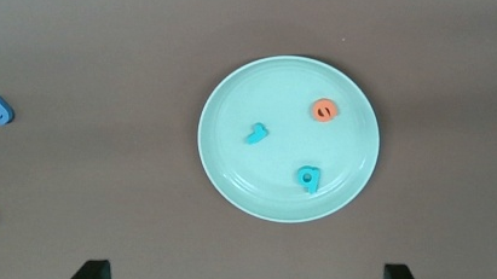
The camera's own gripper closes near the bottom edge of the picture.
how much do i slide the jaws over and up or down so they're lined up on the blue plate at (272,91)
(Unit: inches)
0.1 inches right / 1.3 inches up
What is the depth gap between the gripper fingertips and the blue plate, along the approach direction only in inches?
about 14.2 inches
